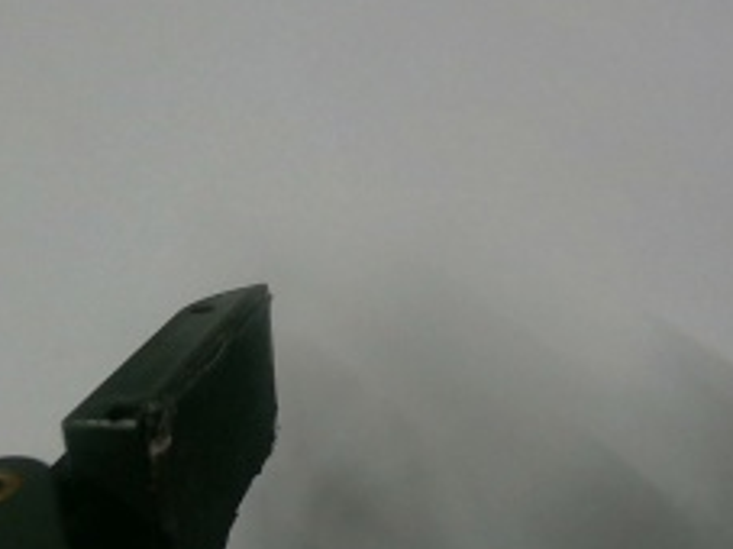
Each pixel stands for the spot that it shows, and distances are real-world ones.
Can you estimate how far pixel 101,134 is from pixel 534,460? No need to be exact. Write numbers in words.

Fourteen centimetres.

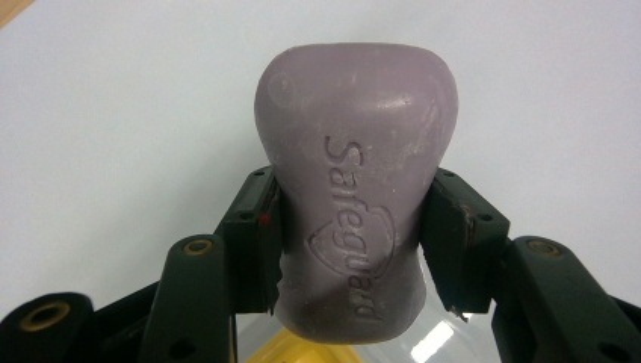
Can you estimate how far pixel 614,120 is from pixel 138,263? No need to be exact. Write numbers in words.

Thirty-one centimetres.

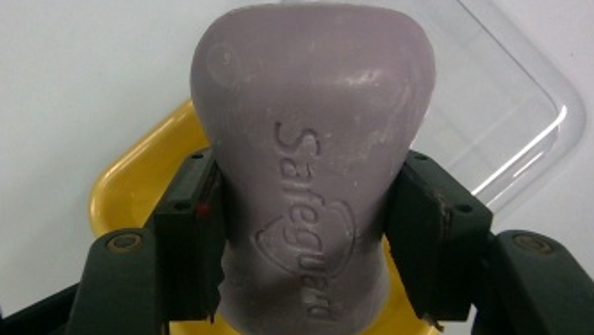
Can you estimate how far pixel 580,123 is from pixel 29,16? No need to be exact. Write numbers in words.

Twenty-seven centimetres.

